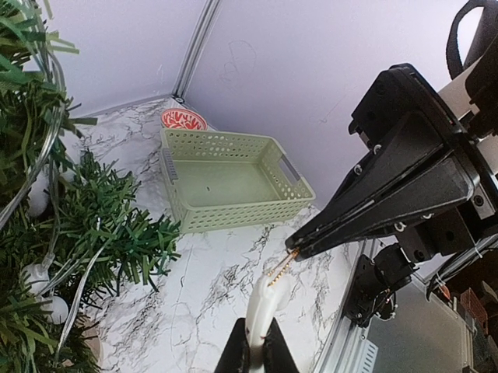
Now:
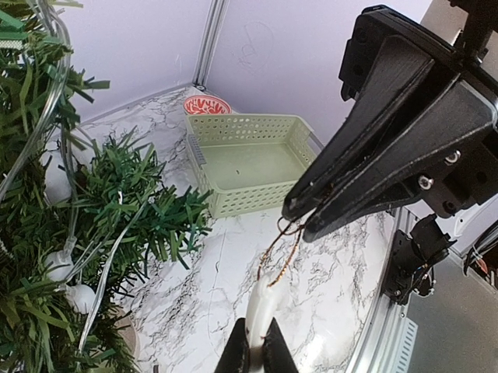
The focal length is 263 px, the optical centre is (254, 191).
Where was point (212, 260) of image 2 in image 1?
[178, 275]
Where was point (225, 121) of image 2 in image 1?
[200, 137]
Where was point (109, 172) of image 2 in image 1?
[90, 201]
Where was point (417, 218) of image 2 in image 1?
[382, 244]
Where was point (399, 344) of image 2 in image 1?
[359, 365]
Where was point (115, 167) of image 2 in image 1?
[97, 197]
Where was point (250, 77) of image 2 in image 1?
[229, 94]
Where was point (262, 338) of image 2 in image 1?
on the gripper
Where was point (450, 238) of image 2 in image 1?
[415, 266]
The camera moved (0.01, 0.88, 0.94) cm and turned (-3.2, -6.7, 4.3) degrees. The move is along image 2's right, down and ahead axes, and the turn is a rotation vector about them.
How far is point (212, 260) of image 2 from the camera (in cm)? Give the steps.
In image 1: (178, 275)
Lens distortion: too large to triangulate
Estimated depth ≈ 39.5 cm
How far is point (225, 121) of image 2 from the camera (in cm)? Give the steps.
In image 1: (200, 137)
Lens distortion: small
Corrected for the turn = (200, 137) rotated by (3.2, 6.7, -4.3) degrees = (227, 126)
Shift in y = 126 − 121 = 5 px, too small to triangulate
Estimated depth ≈ 54.4 cm
